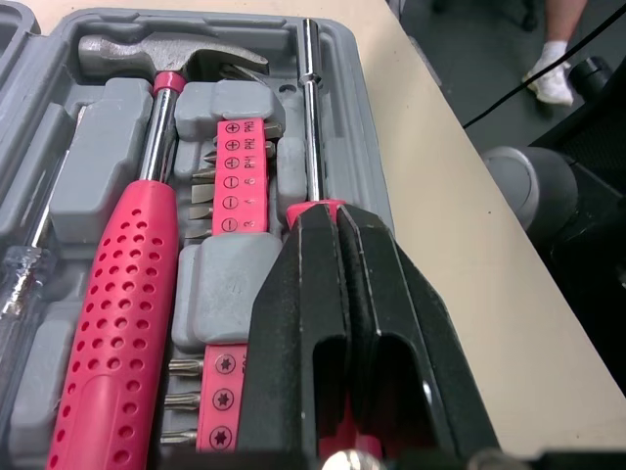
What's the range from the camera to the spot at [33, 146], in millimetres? ~122 mm
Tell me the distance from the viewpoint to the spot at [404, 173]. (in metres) ~0.16 m
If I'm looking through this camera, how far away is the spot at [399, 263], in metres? ~0.07 m
